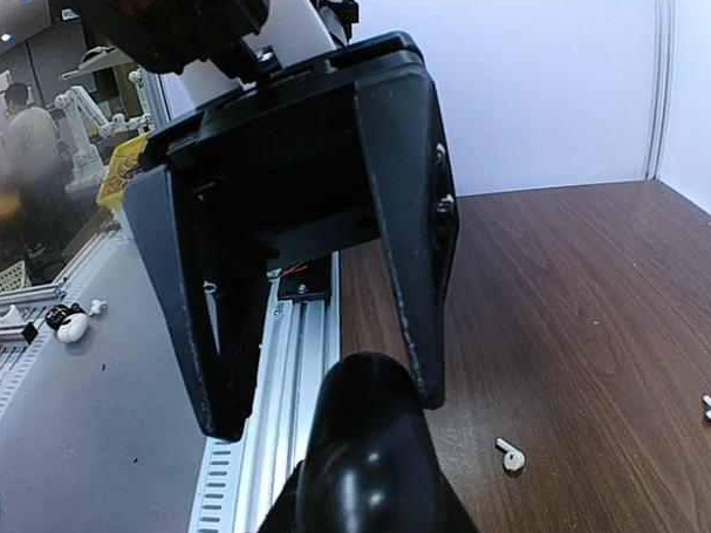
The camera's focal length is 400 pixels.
Estimate the real-world distance between the black charging case at column 364, row 456 and the table at column 587, row 292. Answer in cm.
Answer:
47.1
Where along the depth axis is the black charging case at column 364, row 456, counting from the camera, in cm?
Answer:
6.2
Give me the depth of the table at column 587, row 292. Answer in cm.
Answer:
43.6
Compute the depth of the surface at column 375, row 197 in camera coordinates. Answer in cm.
Answer:
8.6
I'd like the distance from the camera to the surface at column 489, row 158. Answer in cm.
Answer:
71.5
Is the surface at column 658, row 296 out past 18 centimetres from the camera?
Answer:
yes
Estimate how far the surface at column 375, row 197 lies from the surface at column 658, row 296 in the physical scene. Answer in cm.
Answer:
50.1
